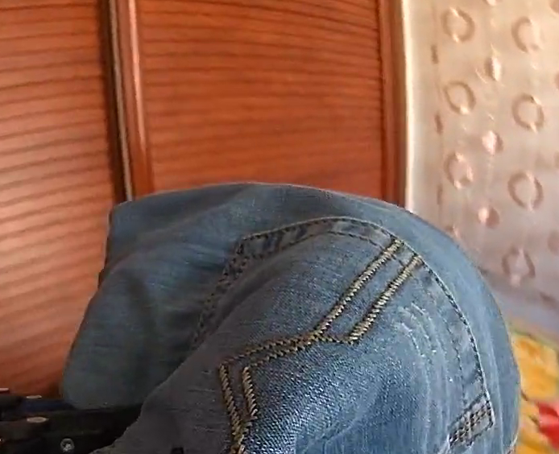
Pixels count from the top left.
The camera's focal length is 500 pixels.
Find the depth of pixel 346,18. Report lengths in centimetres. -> 105.1
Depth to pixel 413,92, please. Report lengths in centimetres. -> 213.3
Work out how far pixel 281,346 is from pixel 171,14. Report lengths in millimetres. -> 771
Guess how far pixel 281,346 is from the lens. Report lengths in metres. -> 0.111
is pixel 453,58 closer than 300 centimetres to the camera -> Yes.
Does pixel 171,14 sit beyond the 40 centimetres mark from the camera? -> Yes.
